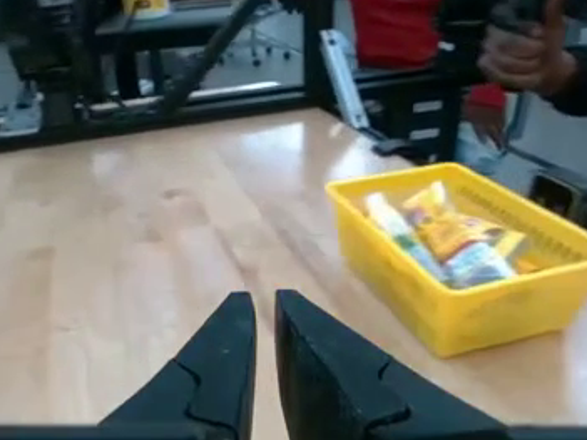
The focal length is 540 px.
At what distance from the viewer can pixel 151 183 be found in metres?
0.56

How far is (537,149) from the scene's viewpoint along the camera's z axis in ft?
9.35

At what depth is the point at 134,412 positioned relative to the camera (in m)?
0.06

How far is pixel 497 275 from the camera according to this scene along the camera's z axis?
32.0cm

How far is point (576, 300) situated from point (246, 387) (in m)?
0.31

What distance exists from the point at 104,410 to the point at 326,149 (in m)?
0.42

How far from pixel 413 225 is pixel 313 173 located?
0.22 meters

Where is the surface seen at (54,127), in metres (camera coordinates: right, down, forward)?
(-0.313, -0.121, 0.670)

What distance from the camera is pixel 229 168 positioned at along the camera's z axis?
58.8 centimetres

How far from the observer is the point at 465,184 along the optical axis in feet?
1.39

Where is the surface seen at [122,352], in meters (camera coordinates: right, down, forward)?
(-0.108, 0.083, 0.329)

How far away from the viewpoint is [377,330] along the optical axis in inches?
13.97

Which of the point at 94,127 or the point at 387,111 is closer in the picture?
the point at 94,127

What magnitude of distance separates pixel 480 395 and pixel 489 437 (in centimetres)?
29.3

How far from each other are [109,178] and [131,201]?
0.234 feet

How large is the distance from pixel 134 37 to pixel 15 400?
106.3 cm

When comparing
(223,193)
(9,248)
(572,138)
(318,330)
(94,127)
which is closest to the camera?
(318,330)

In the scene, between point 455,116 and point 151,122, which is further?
point 455,116

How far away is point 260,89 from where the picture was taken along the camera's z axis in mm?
808

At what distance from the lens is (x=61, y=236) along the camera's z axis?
453 millimetres

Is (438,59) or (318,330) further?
(438,59)

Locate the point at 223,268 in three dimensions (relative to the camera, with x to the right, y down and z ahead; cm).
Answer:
(-5.5, 3.7, 41.4)

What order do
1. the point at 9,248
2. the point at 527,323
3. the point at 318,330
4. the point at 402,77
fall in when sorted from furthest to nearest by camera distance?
the point at 402,77 → the point at 9,248 → the point at 527,323 → the point at 318,330
